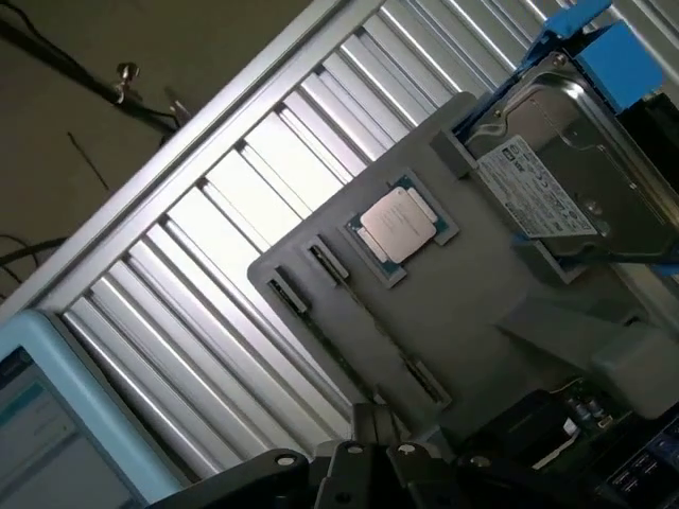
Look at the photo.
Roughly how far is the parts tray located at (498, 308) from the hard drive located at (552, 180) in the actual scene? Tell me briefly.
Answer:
I get 4.8 inches.
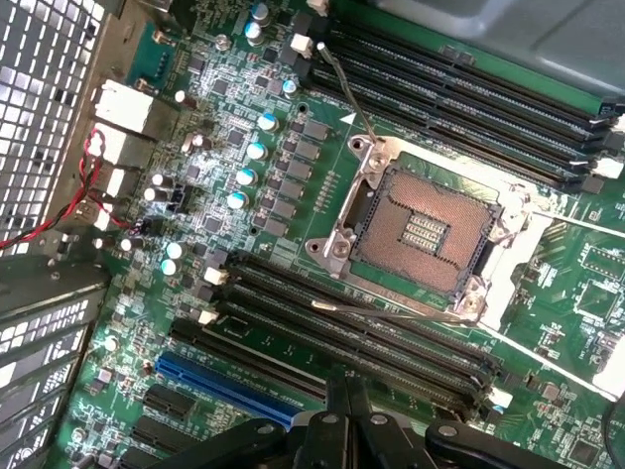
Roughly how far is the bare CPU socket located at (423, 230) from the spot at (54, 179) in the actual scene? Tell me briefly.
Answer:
I get 6.8 inches.
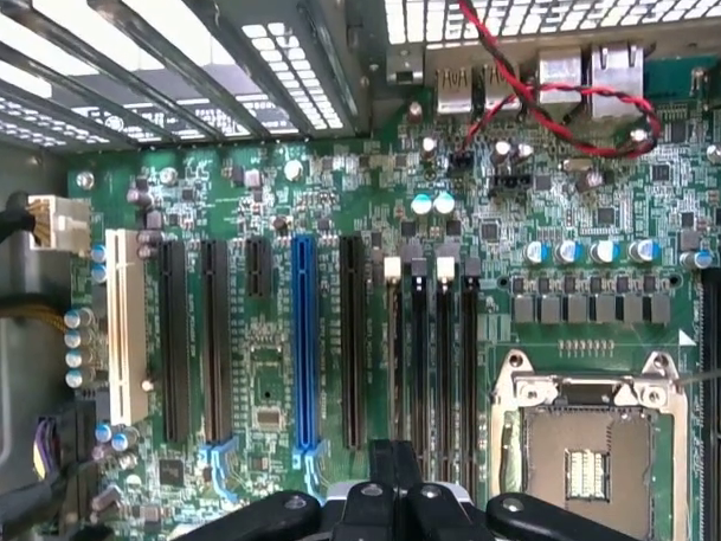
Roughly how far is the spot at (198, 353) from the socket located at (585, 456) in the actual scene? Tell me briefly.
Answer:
I get 6.8 inches.
